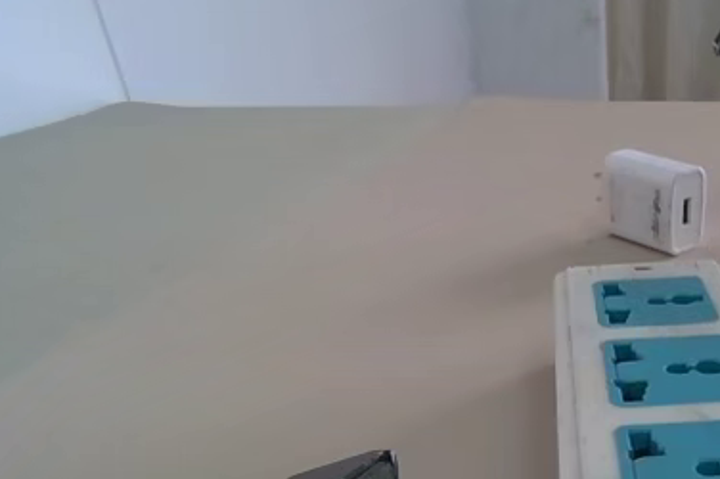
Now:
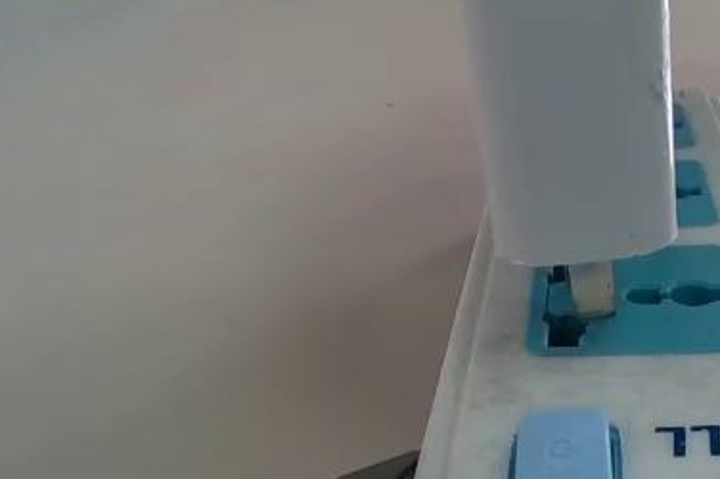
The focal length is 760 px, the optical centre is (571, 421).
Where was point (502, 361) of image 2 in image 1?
moved
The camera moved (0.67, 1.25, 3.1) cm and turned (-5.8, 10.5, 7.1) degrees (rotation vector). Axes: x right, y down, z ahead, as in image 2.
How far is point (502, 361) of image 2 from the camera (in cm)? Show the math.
Same point in image 1: it moved, so can't triangulate
Depth ~ 10.8 cm
